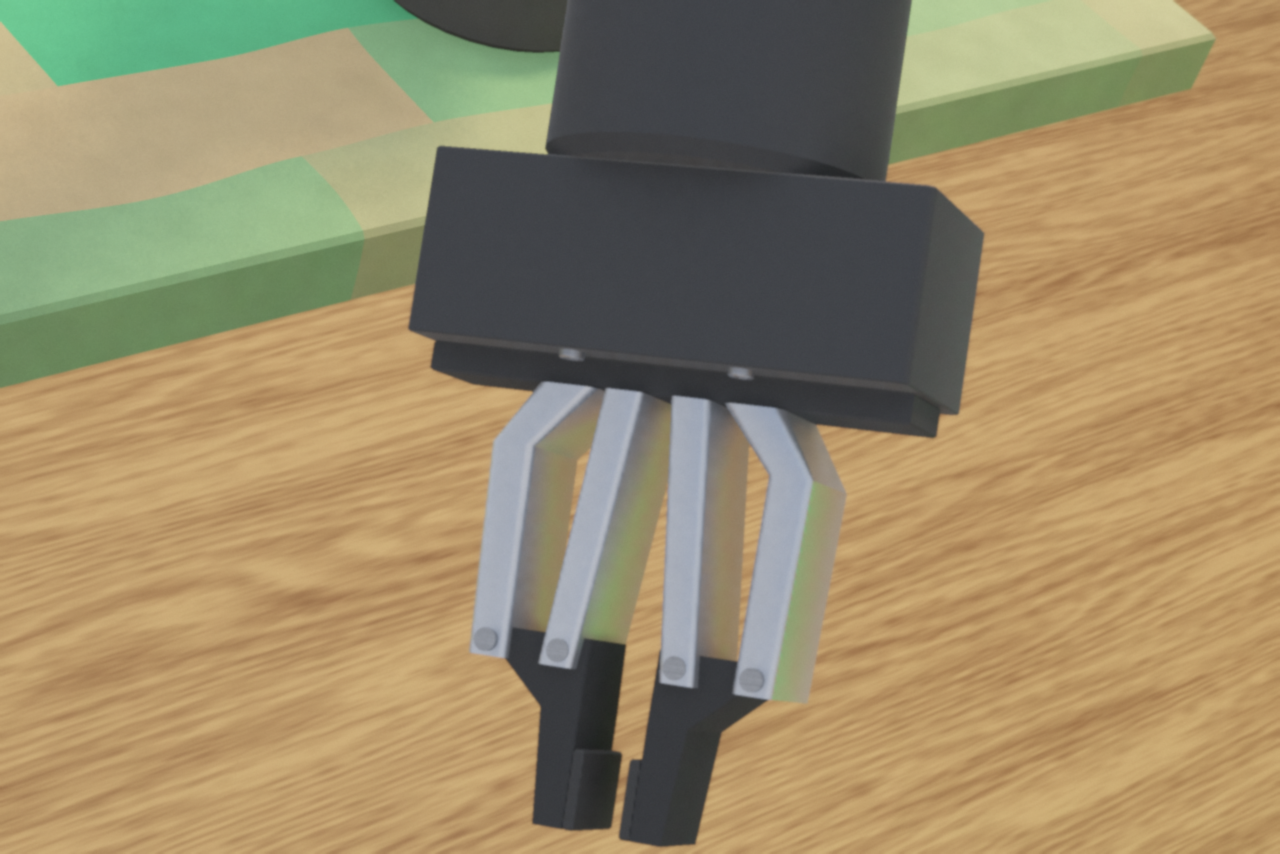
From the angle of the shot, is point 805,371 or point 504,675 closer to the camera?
point 805,371

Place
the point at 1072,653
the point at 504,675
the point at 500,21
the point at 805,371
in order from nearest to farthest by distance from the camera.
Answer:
the point at 805,371, the point at 500,21, the point at 504,675, the point at 1072,653

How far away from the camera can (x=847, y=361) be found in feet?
1.518

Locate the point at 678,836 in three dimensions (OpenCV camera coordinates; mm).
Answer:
(7, 77, 483)

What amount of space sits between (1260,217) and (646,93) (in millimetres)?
2343

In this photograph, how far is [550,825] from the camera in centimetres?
48.2

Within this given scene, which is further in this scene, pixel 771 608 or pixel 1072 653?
pixel 1072 653

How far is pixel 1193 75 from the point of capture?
1088 millimetres

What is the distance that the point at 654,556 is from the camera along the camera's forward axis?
2.072 meters

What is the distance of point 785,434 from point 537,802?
8.4cm

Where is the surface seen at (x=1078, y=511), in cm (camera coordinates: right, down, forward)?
(38.6, 7.4, 226.3)

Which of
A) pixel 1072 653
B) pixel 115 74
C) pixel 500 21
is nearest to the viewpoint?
pixel 115 74

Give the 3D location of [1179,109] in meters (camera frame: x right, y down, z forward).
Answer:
(0.596, -0.350, 2.838)

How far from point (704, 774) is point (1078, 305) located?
2.061 m

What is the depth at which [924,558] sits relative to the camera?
2.160 meters

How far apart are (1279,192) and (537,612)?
2388 millimetres

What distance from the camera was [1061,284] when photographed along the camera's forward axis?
2520 mm

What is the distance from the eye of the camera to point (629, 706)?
76.44 inches

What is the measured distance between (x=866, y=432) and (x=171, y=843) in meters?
0.790

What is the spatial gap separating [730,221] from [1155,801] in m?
1.628

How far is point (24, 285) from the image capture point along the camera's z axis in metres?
0.759

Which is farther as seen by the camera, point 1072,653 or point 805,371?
point 1072,653

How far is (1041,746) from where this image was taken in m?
2.030
